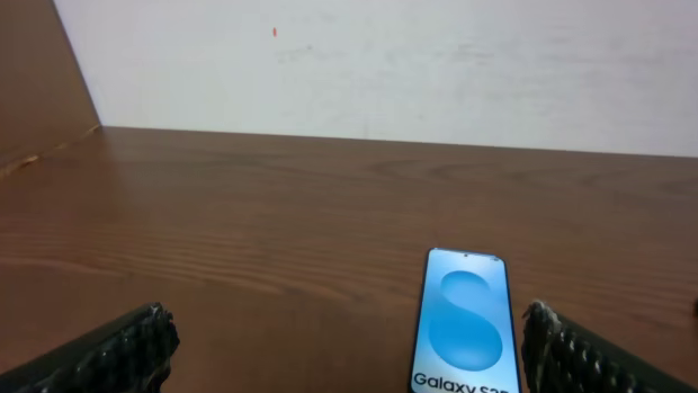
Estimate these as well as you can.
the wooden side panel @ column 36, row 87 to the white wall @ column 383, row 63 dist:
52.3 centimetres
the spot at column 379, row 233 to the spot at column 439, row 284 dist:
9.7 centimetres
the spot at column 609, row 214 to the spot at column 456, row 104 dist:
25.6 centimetres
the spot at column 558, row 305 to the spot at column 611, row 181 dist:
27.8 centimetres
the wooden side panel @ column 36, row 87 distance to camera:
55.2 centimetres
